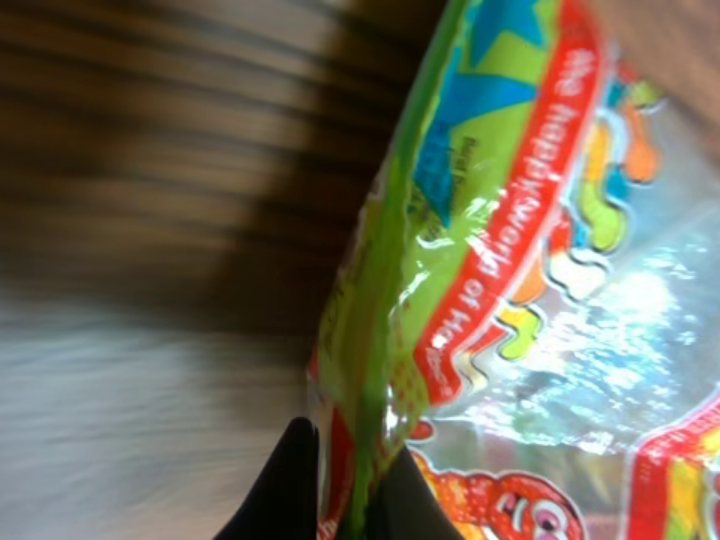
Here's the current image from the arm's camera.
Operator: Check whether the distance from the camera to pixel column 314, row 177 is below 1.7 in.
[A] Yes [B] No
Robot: B
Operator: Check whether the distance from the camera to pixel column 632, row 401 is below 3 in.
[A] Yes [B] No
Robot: B
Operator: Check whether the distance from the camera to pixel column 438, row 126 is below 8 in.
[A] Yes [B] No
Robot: A
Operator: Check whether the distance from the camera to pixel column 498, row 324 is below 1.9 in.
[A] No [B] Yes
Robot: A
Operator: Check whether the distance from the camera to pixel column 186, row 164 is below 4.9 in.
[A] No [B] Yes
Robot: B
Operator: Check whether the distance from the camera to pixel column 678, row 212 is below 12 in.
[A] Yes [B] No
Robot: A
